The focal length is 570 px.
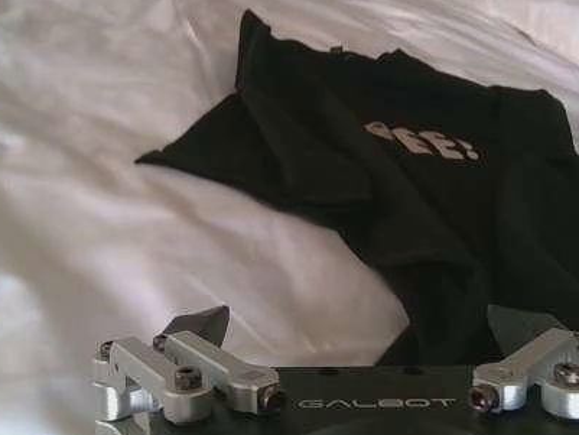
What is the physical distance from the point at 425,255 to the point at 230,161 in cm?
17.0

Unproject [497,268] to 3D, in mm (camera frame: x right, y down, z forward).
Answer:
(149, 36, 401)

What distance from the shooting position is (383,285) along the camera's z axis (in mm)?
365

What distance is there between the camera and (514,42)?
1.005 meters

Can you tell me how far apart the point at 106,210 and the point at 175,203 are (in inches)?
1.71

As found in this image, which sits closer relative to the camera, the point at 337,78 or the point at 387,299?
the point at 387,299

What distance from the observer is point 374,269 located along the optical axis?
375 millimetres

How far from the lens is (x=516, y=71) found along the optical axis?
0.854 meters

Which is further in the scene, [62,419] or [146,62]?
[146,62]

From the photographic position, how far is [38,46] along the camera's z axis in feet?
1.883

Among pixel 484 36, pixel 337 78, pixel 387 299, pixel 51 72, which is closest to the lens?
pixel 387 299

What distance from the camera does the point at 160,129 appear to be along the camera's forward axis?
1.605ft

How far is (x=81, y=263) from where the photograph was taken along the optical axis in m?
0.330

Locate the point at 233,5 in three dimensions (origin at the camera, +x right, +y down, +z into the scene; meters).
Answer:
(-0.086, -0.325, 0.863)

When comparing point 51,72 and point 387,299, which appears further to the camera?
point 51,72

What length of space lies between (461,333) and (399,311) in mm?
40

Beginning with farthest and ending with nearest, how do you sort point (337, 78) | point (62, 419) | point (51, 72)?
point (337, 78)
point (51, 72)
point (62, 419)

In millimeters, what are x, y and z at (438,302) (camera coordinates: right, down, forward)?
(93, 53, 353)

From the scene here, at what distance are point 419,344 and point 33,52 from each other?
18.37 inches

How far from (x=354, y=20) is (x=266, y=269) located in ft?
2.280

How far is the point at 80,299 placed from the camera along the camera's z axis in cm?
30.8

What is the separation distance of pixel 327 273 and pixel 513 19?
104.0 centimetres

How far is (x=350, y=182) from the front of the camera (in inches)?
16.26
